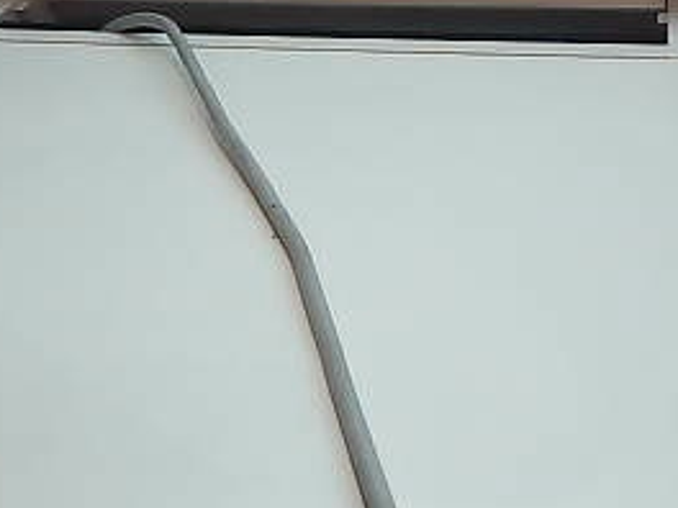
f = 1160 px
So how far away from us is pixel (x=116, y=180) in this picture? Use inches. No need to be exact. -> 20 in, roughly.
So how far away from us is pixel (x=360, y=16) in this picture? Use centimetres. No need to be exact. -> I'd estimate 65 cm.
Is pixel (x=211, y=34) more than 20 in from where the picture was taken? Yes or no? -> Yes.
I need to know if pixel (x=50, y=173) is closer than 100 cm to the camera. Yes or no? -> Yes.
